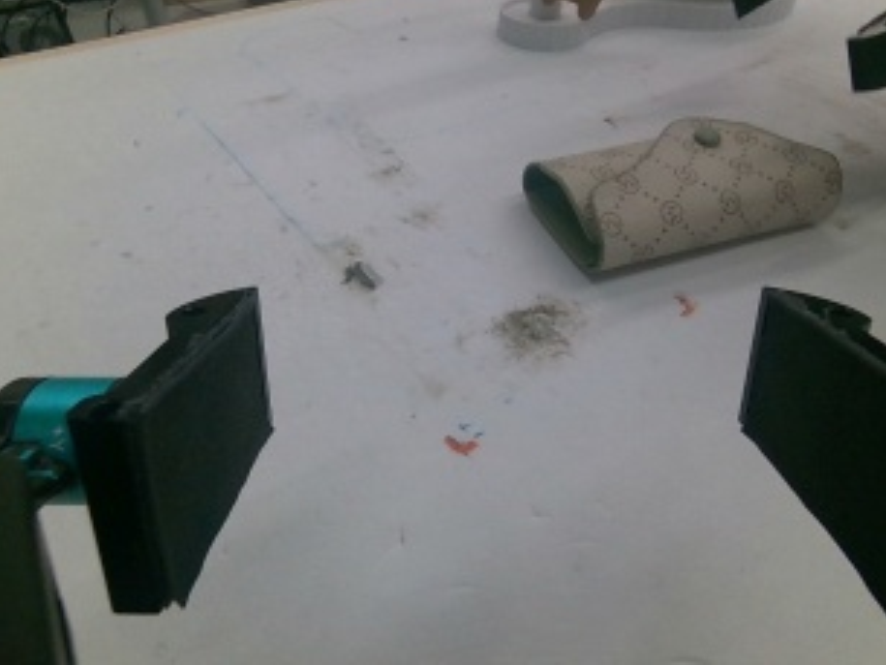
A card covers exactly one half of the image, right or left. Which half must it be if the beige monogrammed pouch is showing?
Left
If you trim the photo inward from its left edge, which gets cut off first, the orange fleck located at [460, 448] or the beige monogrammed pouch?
The orange fleck
